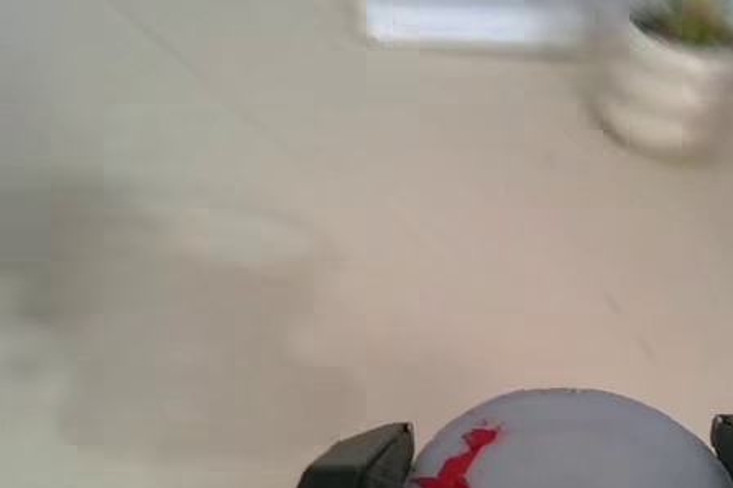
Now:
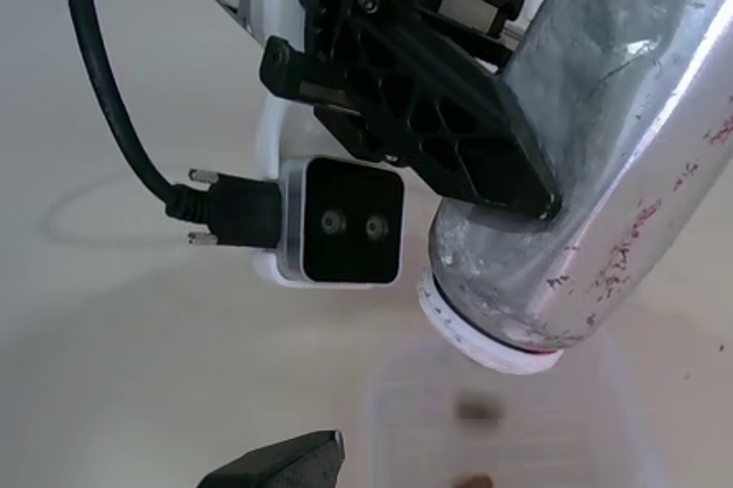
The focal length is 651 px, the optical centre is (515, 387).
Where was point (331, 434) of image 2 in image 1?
on the gripper
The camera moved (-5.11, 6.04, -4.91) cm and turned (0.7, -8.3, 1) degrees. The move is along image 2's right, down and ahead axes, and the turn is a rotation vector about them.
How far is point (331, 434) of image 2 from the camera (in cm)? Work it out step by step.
Match in image 1: it moves with the camera, so can't triangulate
Depth: about 10.1 cm
